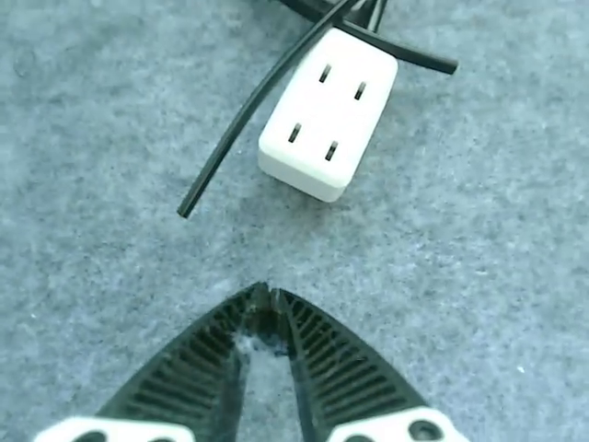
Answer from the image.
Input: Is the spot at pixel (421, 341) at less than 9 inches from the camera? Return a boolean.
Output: True
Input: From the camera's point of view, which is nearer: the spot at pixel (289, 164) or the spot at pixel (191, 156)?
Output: The spot at pixel (289, 164) is nearer.
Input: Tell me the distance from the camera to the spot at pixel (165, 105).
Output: Its depth is about 6.0 inches.
